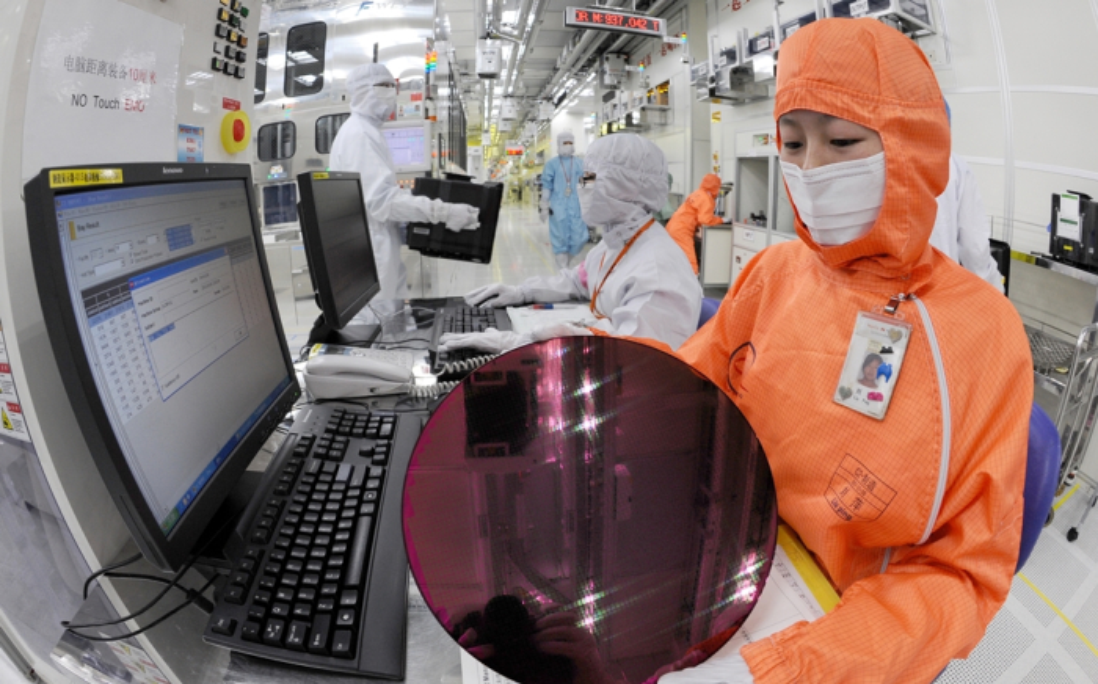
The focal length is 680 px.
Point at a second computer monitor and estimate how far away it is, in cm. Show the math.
Location: (338, 245)
Endpoints: (327, 171), (334, 341)
Size in the image = sqrt((334 - 327)**2 + (341 - 171)**2) = 170 px
Real size ~ 31.7 cm
Distance = focal length * real size / size in the image = 680 * 31.7 / 170 = 126.8 cm
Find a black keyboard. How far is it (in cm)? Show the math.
Location: (323, 549)
Endpoints: (298, 662), (358, 408)
Size in the image = sqrt((358 - 298)**2 + (662 - 408)**2) = 261 px
Real size ~ 24.2 cm
Distance = focal length * real size / size in the image = 680 * 24.2 / 261 = 63.0 cm
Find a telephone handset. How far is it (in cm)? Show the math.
Location: (353, 377)
Endpoints: (303, 374), (411, 378)
Size in the image = sqrt((411 - 303)**2 + (378 - 374)**2) = 108 px
Real size ~ 17.2 cm
Distance = focal length * real size / size in the image = 680 * 17.2 / 108 = 108.3 cm
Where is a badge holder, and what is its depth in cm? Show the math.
Location: (874, 361)
Endpoints: (858, 411), (894, 298)
Size in the image = sqrt((894 - 858)**2 + (411 - 298)**2) = 119 px
Real size ~ 11.8 cm
Distance = focal length * real size / size in the image = 680 * 11.8 / 119 = 67.4 cm
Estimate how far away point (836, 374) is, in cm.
70.3
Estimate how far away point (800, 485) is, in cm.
71.8
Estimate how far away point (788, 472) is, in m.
0.730
